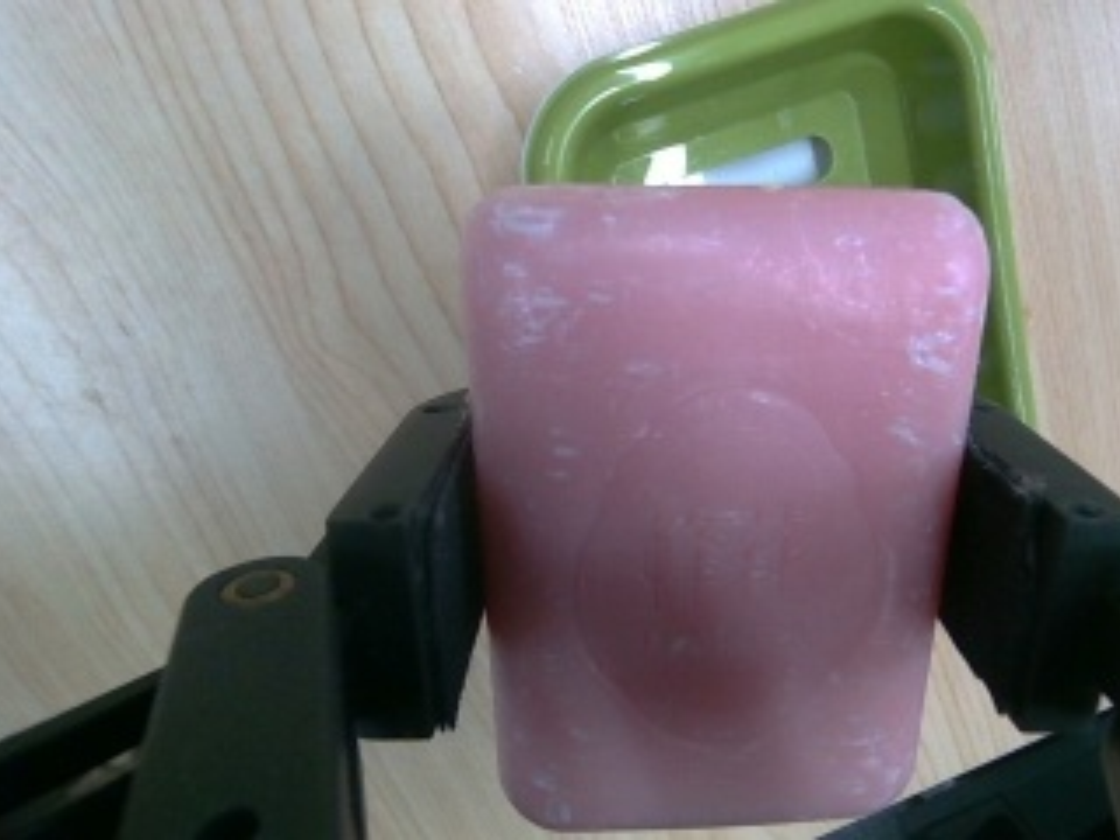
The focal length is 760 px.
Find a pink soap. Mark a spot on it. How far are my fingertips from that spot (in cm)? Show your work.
Where the fingertips would meet: at (716, 463), depth ≈ 11.2 cm
Pink soap: at (722, 334), depth ≈ 7.2 cm
Ahead = object depth − fingertip depth = 7.2 − 11.2 = -4.0 cm
Right of the fingertips ≈ -0.3 cm
Down from the fingertips ≈ -1.5 cm
Straight-line distance = √(ahead² + right² + down²) = √((-4.0)² + (-0.3)² + (-1.5)²) = 4.3 cm
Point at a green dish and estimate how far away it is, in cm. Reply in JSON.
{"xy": [841, 75], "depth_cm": 16.3}
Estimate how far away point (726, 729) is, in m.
0.09
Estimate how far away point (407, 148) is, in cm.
16.3
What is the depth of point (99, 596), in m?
0.18
